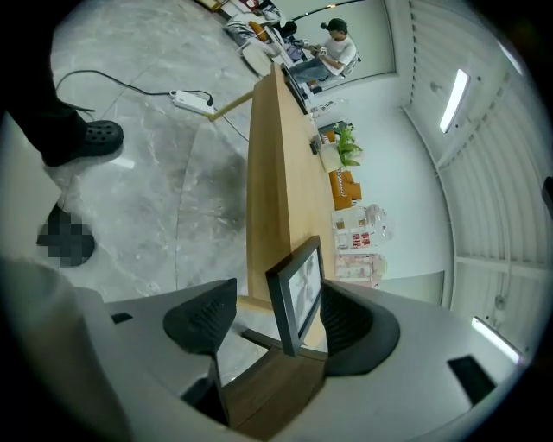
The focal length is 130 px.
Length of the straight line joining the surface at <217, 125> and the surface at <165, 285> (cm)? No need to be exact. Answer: 80 cm.
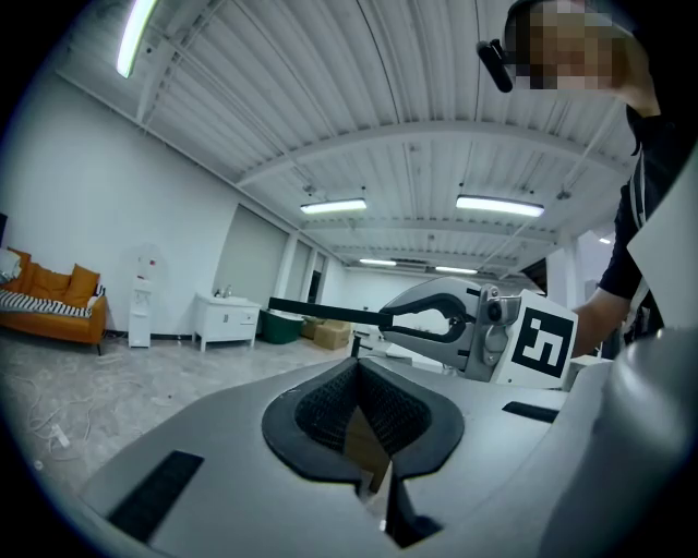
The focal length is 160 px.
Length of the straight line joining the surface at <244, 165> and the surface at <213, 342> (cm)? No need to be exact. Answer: 299 cm.
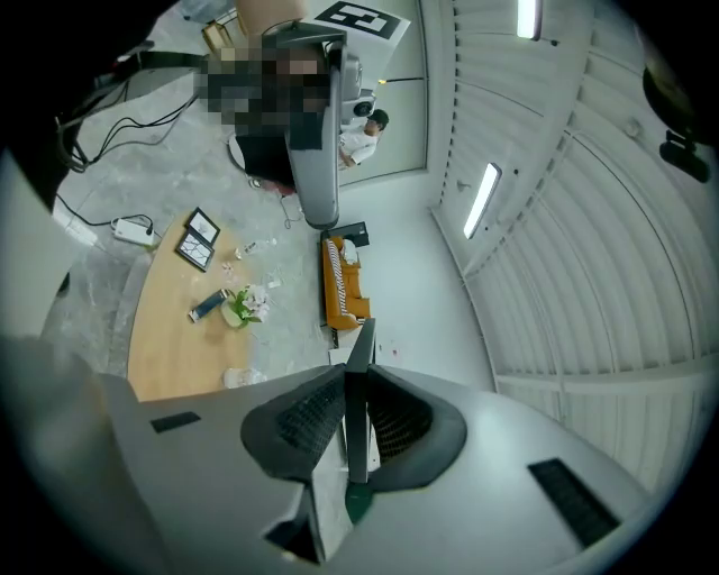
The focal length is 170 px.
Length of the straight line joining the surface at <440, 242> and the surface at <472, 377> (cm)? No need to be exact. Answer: 277 cm.
